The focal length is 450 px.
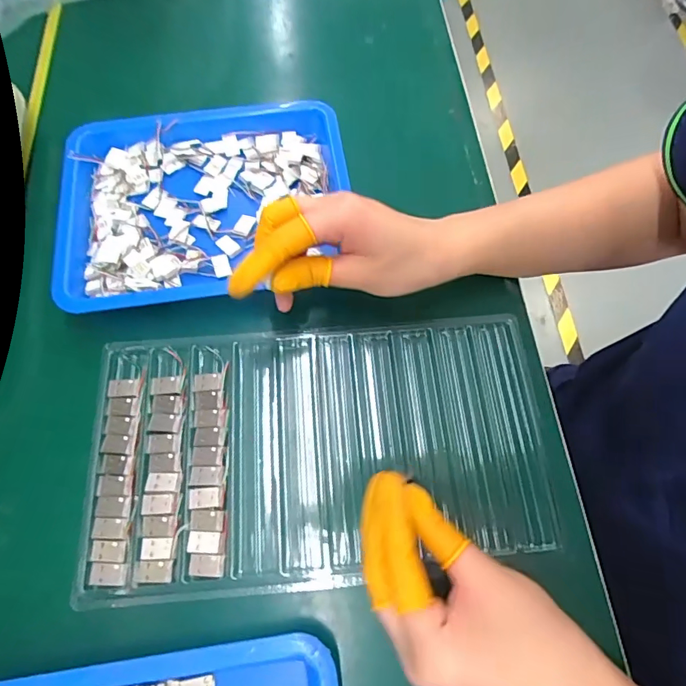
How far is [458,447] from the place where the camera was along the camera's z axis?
30.6 centimetres

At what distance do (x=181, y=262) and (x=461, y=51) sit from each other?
161.0 centimetres

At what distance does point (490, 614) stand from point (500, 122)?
151.1 centimetres

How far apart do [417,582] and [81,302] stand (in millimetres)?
271

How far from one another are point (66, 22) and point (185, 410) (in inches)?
16.54

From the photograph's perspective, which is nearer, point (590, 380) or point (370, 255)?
point (370, 255)

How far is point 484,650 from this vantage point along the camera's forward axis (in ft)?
0.655

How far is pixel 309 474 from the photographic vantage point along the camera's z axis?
0.966ft

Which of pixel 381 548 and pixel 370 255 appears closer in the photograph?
pixel 381 548

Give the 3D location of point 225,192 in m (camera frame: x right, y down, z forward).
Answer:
(-0.095, -0.121, 0.365)

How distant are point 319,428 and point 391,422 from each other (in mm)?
50

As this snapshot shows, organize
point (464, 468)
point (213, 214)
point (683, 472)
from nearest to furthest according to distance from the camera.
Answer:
point (683, 472) → point (464, 468) → point (213, 214)

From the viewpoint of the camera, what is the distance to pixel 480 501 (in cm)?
28.9

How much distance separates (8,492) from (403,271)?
0.964 ft

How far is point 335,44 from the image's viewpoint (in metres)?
0.437

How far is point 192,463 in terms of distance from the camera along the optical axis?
0.285m

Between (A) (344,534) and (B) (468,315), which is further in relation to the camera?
(B) (468,315)

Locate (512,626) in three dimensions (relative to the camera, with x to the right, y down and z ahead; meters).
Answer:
(0.078, 0.131, 0.208)

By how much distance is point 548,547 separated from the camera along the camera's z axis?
27.1cm

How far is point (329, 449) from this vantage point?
303 millimetres

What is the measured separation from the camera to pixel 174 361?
0.310 metres

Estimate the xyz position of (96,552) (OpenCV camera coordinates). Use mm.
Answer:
(-145, 123, 265)

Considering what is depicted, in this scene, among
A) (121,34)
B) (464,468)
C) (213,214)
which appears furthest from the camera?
(121,34)
